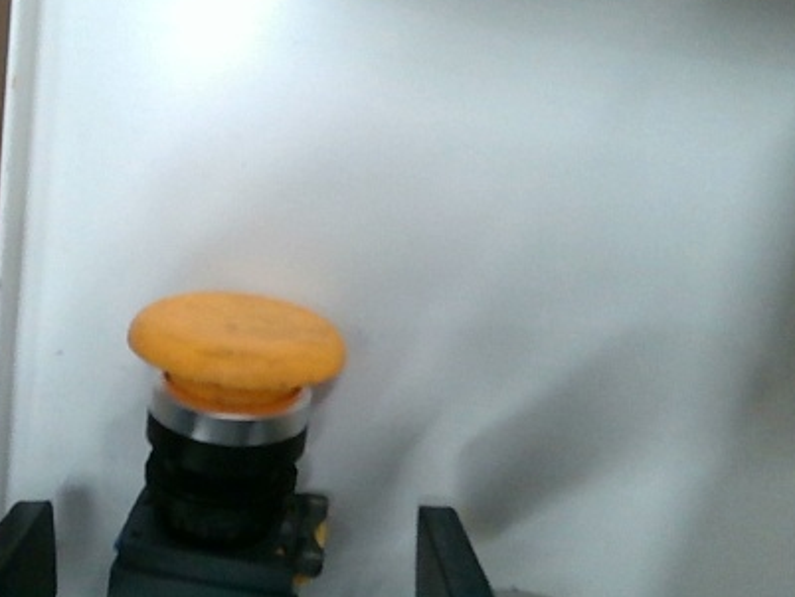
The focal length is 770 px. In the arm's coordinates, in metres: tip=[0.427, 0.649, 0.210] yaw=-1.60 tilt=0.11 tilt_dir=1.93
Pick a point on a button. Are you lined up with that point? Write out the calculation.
Button: pixel (234, 433)
Spot straight below the gripper: (241, 536)
Error right in the picture ~ 0.002 m
Error up in the picture ~ 0.031 m
Picture right, in the arm's axes = (cos(yaw), sin(yaw)) = (cos(-1.60), sin(-1.60)) = (-0.029, -1.000)
Picture up, in the arm's axes = (-sin(yaw), cos(yaw)) = (1.000, -0.029)
Move = error right * picture right + error up * picture up = 0.002 * (-0.029, -1.000) + 0.031 * (1.000, -0.029) = (0.031, -0.003) m
Target = tip + move = (0.427, 0.649) + (0.031, -0.003) = (0.458, 0.646) m
Length of the move = sqrt(0.031**2 + (-0.003)**2) = 0.031 m
Lined up (within 0.02 m)? 0.031 >= 0.02, so no
